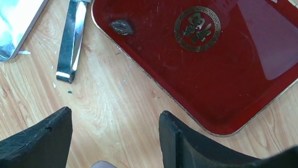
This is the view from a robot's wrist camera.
[request] Should the TCP slide left or right to align with the red tray seen at (221, 38)?
[reply] Right
[request] With 7 cm more along my pointing direction, would I still be short of the red tray seen at (221, 38)? Return a boolean.
[reply] True
